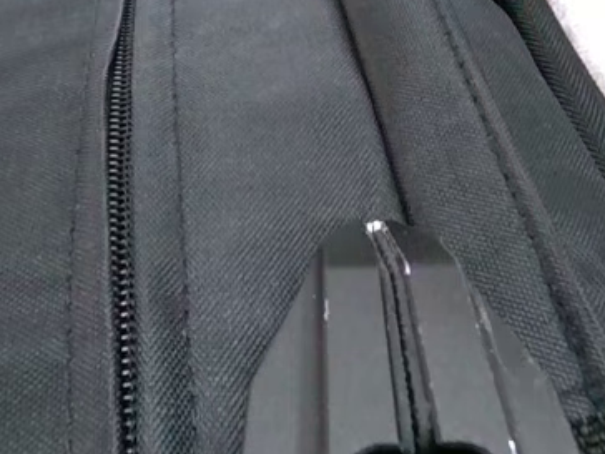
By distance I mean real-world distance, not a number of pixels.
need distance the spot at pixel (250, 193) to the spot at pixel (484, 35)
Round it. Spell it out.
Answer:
Two inches
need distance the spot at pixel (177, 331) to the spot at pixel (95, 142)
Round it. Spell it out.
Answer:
Two inches
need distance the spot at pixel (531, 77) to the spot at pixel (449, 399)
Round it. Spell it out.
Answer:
Three inches
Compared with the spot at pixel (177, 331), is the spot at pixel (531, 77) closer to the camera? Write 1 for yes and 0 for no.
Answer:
0
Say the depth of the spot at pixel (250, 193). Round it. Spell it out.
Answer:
Four inches
